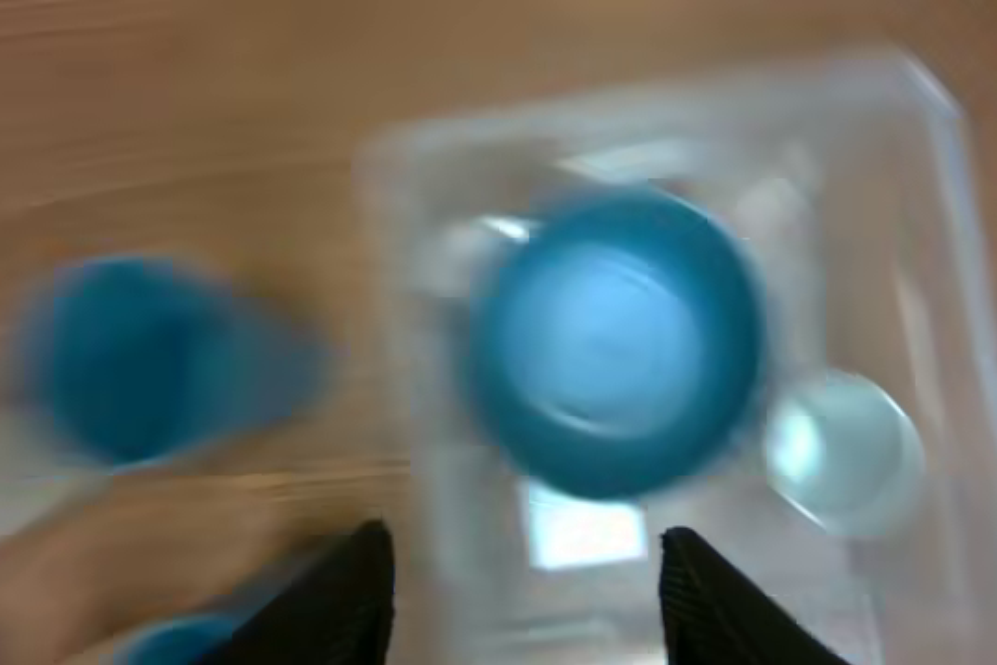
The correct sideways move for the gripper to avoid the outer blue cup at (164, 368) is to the right.
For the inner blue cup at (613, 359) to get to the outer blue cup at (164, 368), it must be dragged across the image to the left.
